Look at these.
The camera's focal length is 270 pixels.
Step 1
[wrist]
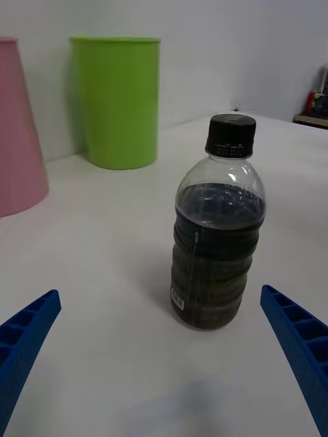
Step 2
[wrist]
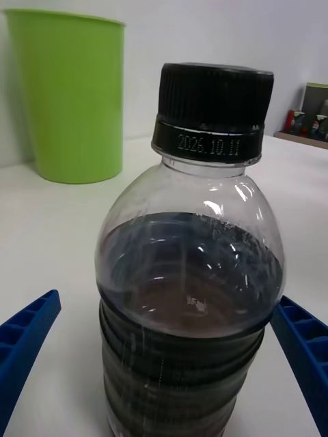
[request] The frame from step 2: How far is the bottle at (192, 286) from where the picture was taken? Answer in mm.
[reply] 82 mm
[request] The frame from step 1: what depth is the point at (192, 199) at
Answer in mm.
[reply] 191 mm
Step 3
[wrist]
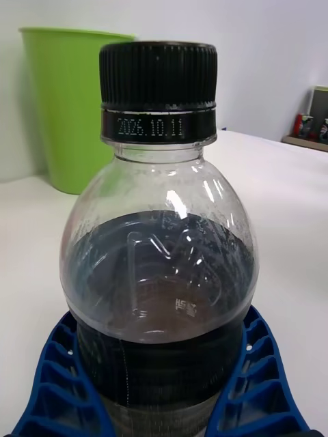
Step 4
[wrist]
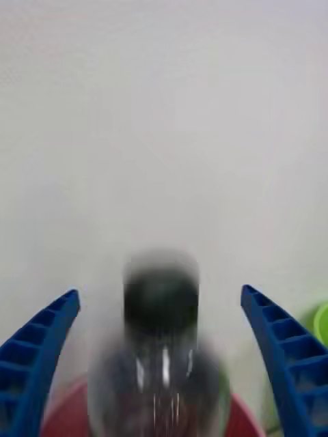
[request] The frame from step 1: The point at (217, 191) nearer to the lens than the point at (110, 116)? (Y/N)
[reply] Y
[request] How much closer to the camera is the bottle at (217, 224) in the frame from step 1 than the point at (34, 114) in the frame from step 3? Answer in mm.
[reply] 274 mm
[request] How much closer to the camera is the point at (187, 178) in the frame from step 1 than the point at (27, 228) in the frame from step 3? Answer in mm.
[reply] 152 mm
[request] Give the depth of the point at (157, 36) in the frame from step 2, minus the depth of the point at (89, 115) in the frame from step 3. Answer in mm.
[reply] 214 mm
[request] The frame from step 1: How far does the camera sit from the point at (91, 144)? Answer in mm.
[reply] 547 mm
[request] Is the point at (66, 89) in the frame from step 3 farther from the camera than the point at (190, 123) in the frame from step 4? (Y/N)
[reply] Y
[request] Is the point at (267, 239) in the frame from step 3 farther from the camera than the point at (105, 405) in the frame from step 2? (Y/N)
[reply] Y
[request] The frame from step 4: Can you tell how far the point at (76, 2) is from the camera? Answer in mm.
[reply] 156 mm
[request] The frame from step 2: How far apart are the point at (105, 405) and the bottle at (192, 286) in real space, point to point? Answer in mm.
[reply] 134 mm
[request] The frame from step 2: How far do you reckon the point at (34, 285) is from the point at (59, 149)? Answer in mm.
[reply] 235 mm
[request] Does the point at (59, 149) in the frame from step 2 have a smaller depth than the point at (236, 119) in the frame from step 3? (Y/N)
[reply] Y
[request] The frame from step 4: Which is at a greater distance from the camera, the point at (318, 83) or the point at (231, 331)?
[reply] the point at (231, 331)
